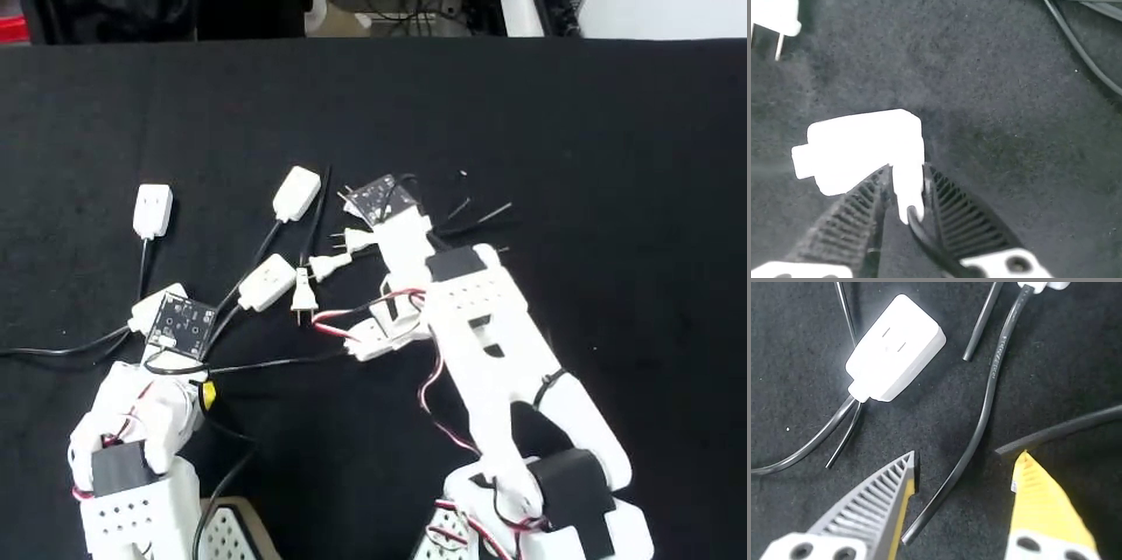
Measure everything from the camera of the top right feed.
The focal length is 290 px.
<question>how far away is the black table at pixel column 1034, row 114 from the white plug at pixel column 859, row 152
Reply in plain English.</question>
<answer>About 8.9 cm apart.</answer>
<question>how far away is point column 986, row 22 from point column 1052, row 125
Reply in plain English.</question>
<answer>About 6.2 cm apart.</answer>
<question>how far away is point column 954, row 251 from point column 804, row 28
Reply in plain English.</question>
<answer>About 11.6 cm apart.</answer>
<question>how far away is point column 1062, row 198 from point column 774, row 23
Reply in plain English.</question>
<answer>About 16.8 cm apart.</answer>
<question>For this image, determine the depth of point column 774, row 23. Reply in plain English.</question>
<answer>11.9 cm or so.</answer>
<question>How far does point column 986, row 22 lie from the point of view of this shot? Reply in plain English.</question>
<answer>Around 13.4 cm.</answer>
